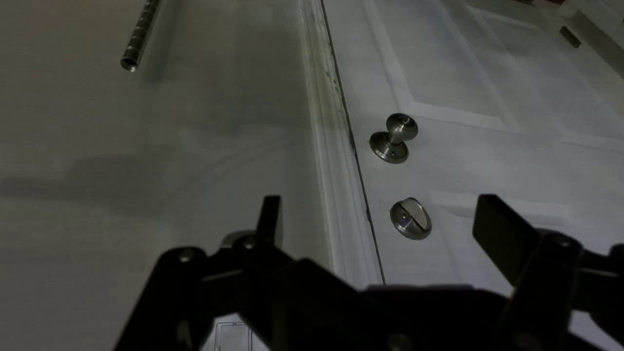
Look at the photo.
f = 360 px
**Question:** Camera-to-spot at x=517, y=243 range?
**Answer:** 0.129 m

**Question:** How much farther off is the spot at x=450, y=82 than the spot at x=547, y=183?
**Answer:** 0.137 m

**Question:** Is a deadbolt in the frame? (yes/no)
**Answer:** yes

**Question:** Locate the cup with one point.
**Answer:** I can't find the cup in this picture.

